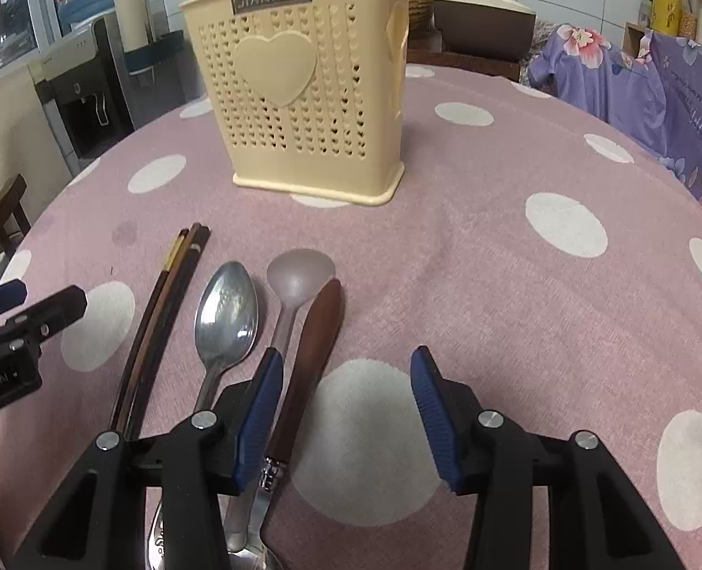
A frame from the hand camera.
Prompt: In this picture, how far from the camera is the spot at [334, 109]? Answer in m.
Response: 0.182 m.

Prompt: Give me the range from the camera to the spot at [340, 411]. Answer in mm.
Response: 138 mm.

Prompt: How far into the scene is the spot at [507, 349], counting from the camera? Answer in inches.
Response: 5.9 in.

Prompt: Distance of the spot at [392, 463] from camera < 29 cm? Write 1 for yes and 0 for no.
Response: 1

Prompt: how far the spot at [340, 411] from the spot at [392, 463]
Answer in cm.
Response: 3.2 cm.

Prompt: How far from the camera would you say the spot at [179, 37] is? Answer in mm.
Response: 653 mm.

